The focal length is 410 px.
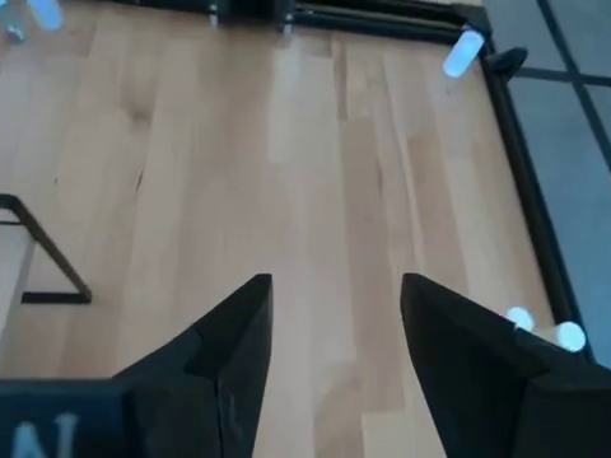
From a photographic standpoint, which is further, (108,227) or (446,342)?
(108,227)

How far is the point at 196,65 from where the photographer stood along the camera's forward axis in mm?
550

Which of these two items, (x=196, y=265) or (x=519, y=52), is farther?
(x=519, y=52)

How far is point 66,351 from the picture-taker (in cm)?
37.5

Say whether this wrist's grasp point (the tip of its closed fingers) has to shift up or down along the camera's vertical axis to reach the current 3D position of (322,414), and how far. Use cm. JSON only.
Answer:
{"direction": "down", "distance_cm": 16.1}

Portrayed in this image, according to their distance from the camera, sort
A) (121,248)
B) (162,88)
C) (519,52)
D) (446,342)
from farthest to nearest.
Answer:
(519,52)
(162,88)
(121,248)
(446,342)

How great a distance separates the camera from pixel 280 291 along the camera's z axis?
1.438 ft

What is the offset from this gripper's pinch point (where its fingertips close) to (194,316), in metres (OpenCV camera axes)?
(-0.120, 0.071, 0.301)

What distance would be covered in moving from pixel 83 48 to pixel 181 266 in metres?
0.338

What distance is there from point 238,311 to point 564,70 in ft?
8.416

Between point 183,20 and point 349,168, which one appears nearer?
point 349,168

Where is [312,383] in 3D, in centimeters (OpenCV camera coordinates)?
(0.7, 15.3, 40.5)

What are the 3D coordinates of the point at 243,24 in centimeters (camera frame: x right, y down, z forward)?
(-9.2, -30.3, 59.8)

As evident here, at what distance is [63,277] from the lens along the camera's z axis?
402 millimetres

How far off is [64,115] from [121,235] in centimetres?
18.0

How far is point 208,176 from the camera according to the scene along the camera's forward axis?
18.98 inches

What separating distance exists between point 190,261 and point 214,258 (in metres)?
0.026

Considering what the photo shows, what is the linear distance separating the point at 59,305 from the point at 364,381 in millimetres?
311

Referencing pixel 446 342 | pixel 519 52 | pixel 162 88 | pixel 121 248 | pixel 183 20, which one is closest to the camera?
pixel 446 342

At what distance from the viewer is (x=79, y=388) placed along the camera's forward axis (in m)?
0.034

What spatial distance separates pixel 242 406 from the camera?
0.079 m

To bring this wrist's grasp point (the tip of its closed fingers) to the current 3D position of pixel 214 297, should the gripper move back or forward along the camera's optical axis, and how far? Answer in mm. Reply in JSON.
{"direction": "forward", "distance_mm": 314}

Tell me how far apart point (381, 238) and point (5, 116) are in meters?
0.468

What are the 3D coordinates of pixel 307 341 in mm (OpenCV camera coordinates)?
(2, 116, 421)

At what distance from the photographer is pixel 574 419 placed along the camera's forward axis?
50 millimetres

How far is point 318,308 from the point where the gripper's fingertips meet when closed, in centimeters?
33.6

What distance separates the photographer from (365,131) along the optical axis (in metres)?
0.554
